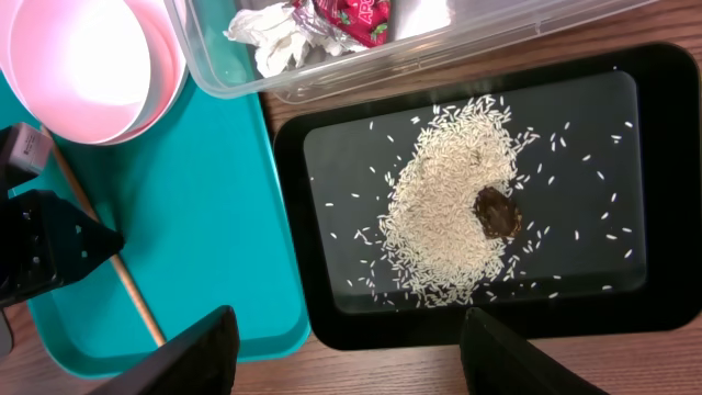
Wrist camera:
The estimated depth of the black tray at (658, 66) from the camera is twenty-two centimetres.
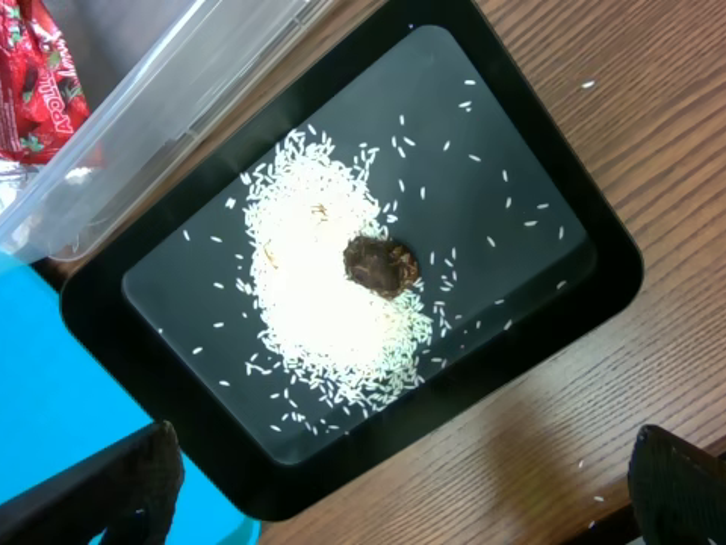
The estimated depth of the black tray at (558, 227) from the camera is twenty-seven centimetres.
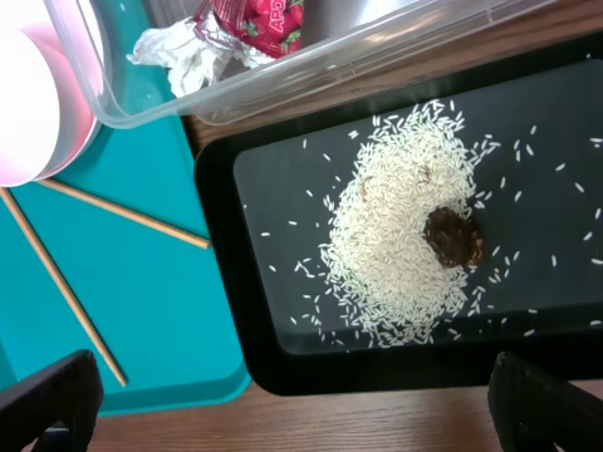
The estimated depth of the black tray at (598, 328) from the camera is twenty-six centimetres.
